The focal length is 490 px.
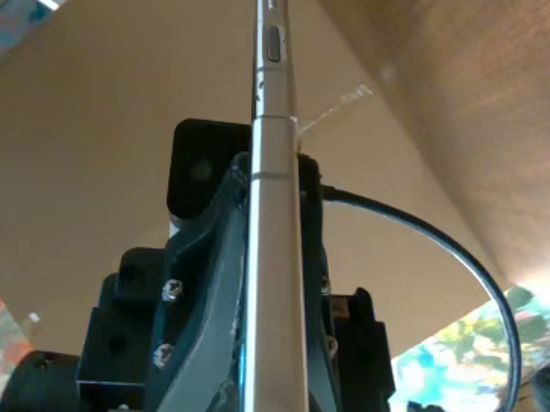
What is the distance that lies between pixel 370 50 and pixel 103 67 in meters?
0.456

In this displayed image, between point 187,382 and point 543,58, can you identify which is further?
point 543,58

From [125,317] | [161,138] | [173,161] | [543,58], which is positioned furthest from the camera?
[161,138]

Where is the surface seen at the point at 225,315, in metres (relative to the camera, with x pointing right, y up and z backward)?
(-0.011, -0.025, -0.111)

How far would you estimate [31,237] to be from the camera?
2.925 feet

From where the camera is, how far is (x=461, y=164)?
64.5cm

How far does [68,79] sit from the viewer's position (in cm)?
86.6

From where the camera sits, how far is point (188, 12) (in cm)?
83.6

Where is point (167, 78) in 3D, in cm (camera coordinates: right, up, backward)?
(-18.3, 21.7, -84.5)

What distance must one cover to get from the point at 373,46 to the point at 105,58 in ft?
1.518

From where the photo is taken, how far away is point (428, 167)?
2.628ft

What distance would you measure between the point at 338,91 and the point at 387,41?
0.198m

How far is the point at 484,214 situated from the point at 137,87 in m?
0.594

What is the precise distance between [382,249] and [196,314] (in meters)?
0.726

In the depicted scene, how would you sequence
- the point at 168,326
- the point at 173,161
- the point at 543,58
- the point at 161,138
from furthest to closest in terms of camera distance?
the point at 161,138, the point at 543,58, the point at 173,161, the point at 168,326

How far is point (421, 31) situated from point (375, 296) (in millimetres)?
456

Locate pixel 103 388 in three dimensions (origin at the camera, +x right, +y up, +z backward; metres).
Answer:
(-0.056, -0.060, -0.159)

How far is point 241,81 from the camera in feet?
2.727

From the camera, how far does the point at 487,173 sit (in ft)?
1.890

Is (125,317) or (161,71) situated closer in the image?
(125,317)

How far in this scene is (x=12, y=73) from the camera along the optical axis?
879 millimetres

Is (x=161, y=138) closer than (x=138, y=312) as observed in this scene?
No

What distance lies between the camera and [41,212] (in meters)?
0.885
